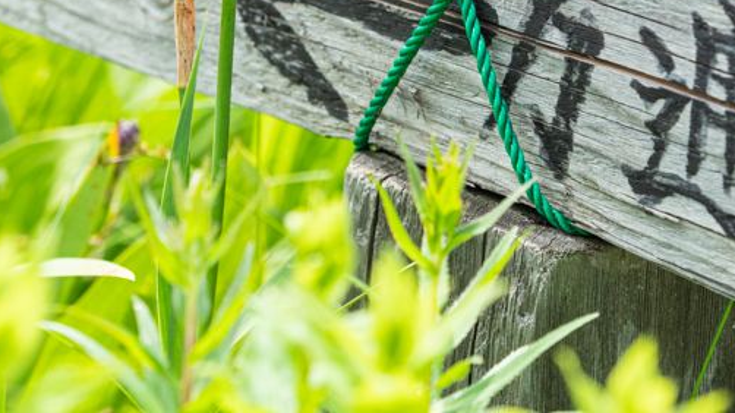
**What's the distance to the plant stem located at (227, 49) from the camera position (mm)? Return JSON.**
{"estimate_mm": 639}

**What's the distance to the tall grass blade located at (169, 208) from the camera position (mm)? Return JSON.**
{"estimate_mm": 625}

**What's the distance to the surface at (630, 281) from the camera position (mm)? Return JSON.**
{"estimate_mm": 694}

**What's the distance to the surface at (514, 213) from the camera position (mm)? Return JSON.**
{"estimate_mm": 706}

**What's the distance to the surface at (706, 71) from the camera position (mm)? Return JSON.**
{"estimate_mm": 641}

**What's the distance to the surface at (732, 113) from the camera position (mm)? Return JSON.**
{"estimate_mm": 637}

